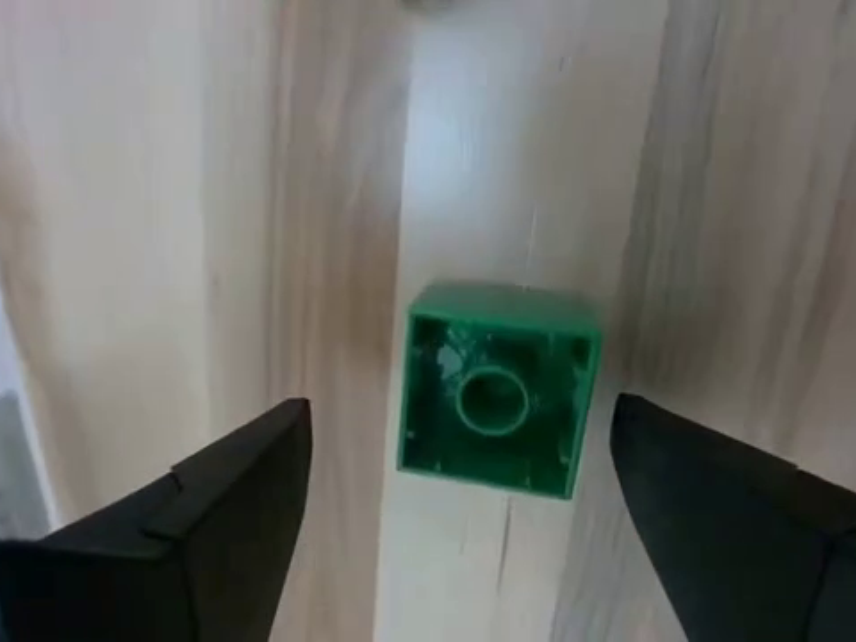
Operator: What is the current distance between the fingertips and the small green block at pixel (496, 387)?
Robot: I estimate 0.014 metres.
